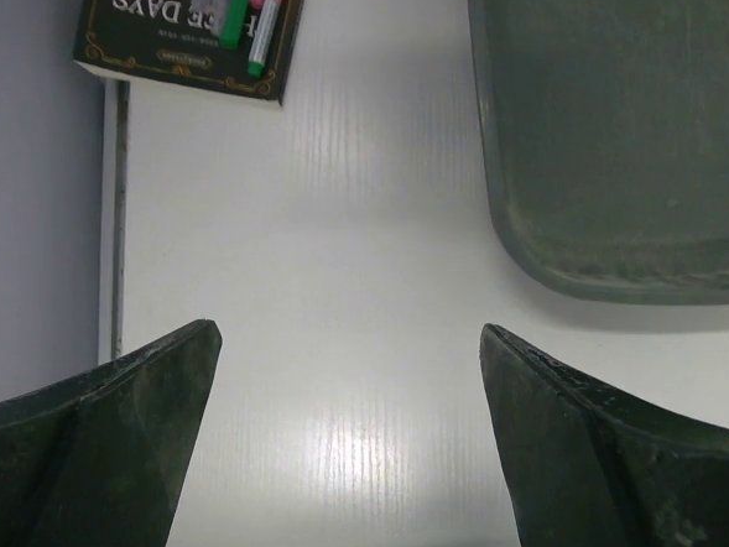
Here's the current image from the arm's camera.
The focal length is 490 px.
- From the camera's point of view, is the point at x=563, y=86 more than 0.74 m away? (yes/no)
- no
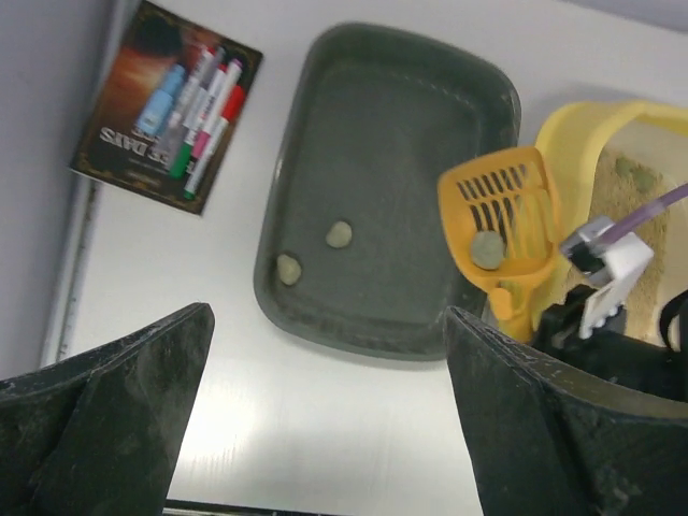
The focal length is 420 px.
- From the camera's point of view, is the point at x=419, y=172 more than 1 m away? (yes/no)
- no
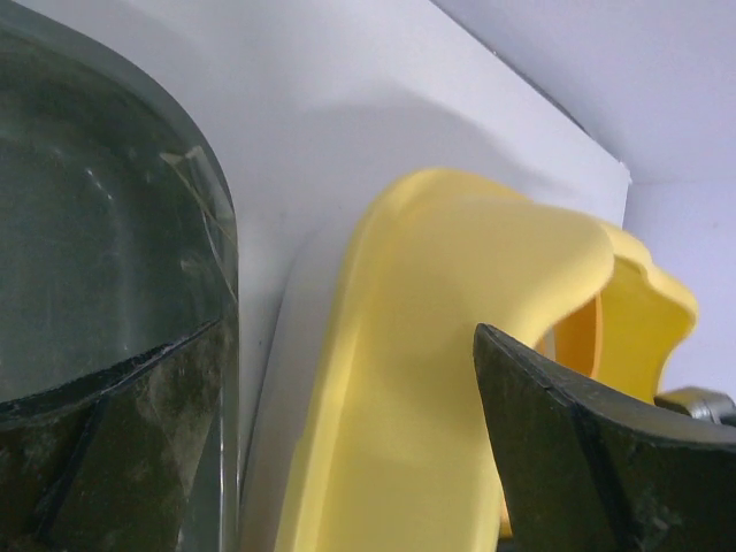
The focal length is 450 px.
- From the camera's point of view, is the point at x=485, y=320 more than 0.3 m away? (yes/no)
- no
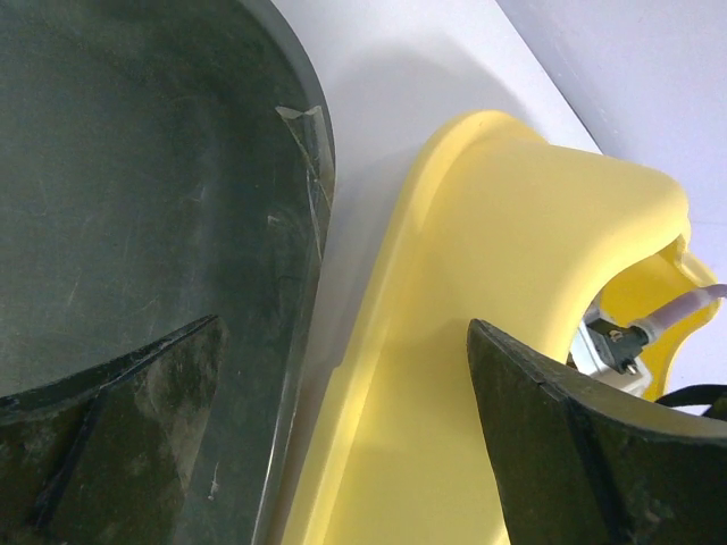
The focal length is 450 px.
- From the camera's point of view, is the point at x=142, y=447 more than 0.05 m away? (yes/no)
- yes
